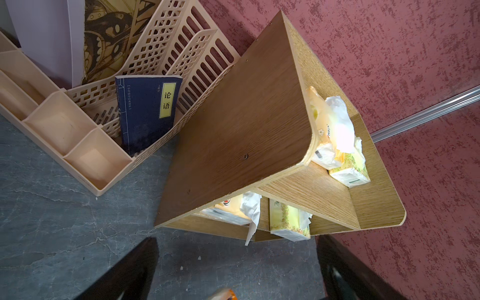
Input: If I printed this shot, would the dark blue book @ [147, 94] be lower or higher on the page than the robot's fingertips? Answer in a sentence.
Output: In the shot, the dark blue book @ [147, 94] appears higher than the robot's fingertips.
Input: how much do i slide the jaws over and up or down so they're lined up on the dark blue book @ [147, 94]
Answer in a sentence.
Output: Adjust 0.190 metres to the left and 0.024 metres up.
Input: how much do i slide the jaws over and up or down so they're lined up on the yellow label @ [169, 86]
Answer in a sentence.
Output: Adjust 0.156 metres to the left and 0.033 metres up.
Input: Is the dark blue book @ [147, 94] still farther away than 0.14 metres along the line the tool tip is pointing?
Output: yes
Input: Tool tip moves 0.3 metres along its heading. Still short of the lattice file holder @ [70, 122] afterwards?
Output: no
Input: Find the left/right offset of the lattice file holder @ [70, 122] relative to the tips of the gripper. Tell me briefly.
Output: Maybe 0.335 metres to the left.
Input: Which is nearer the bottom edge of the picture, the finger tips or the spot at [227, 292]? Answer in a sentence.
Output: The spot at [227, 292] is nearer the bottom of the picture than the finger tips.
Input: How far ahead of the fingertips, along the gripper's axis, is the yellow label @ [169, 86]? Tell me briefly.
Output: 0.336 metres forward.
